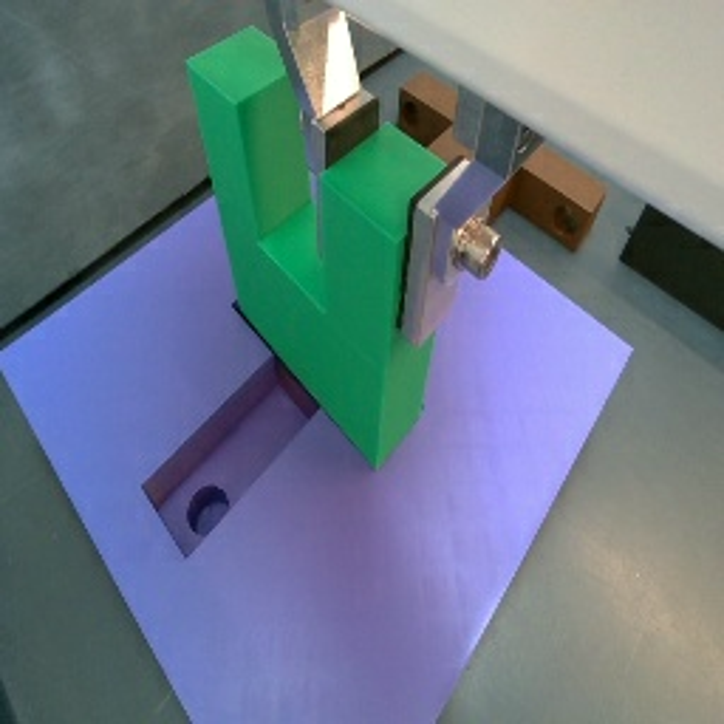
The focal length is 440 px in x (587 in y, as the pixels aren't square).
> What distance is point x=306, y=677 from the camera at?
approximately 15.7 cm
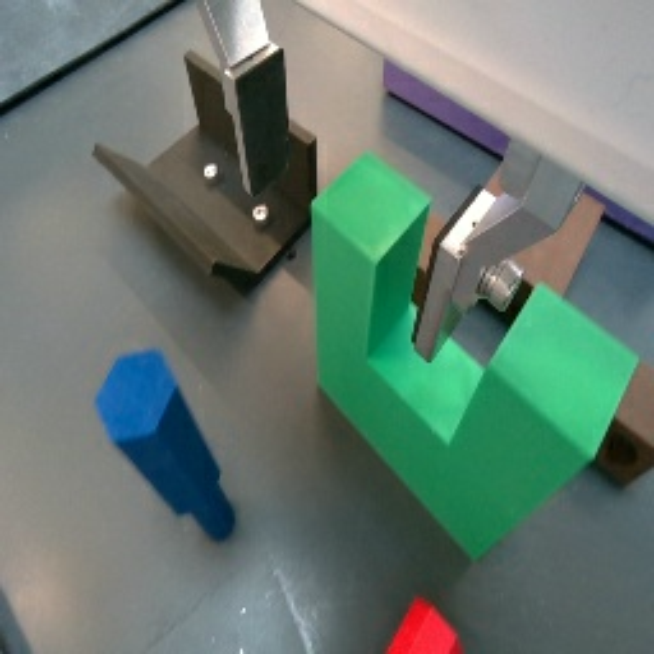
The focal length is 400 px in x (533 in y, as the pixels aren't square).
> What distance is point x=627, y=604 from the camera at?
approximately 17.2 cm
